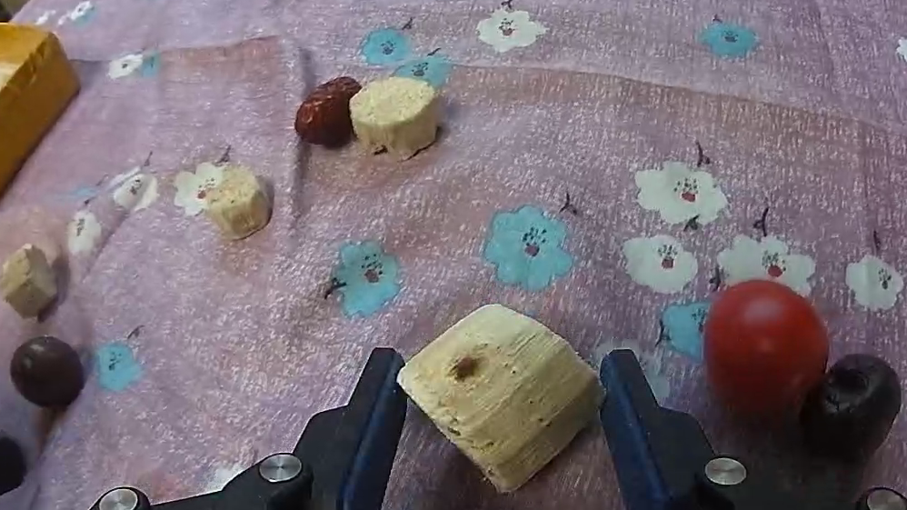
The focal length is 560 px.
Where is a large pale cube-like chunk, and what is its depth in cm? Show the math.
Position in the image: (501, 390)
Endpoints: (448, 440), (561, 336)
Apparent size = √((561 − 448)² + (440 − 336)²) = 154 px
True size ≈ 2.9 cm
Depth = focal length × true size / apparent size = 560 × 2.9 / 154 = 10.5 cm
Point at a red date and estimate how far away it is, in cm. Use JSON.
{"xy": [324, 106], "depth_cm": 17.5}
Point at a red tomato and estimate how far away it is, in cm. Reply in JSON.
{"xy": [762, 345], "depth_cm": 10.6}
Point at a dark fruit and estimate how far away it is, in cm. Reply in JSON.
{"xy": [849, 404], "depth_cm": 9.9}
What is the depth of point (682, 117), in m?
0.174
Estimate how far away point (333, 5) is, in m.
0.241
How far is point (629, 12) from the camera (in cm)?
20.9
